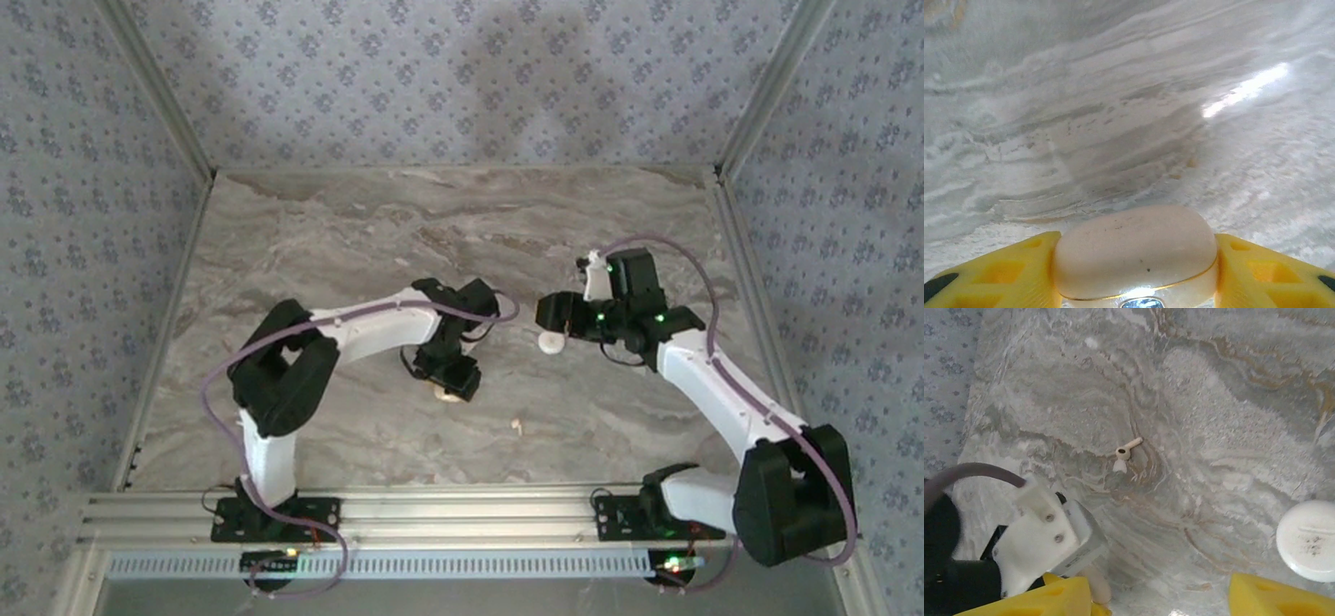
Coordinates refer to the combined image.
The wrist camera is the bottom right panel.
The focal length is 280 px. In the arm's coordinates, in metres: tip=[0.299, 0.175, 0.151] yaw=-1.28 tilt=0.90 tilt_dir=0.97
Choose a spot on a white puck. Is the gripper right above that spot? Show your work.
White puck: pixel (1322, 539)
Spot straight below the gripper: (1278, 562)
Gap right in the picture ≈ 0.033 m
Gap up in the picture ≈ 0.015 m
Picture right, in the arm's axes = (cos(yaw), sin(yaw)) = (cos(-1.28), sin(-1.28)) = (0.287, -0.958)
Picture up, in the arm's axes = (-sin(yaw), cos(yaw)) = (0.958, 0.287)
Move = gap right · picture right + gap up · picture up = 0.033 · (0.287, -0.958) + 0.015 · (0.958, 0.287) = (0.024, -0.027) m
Goal = tip + move = (0.299, 0.175) + (0.024, -0.027) = (0.323, 0.148) m
Length of the move = √(0.024² + (-0.027)²) = 0.036 m
Lined up (within 0.02 m)? 0.036 ≥ 0.02, so no
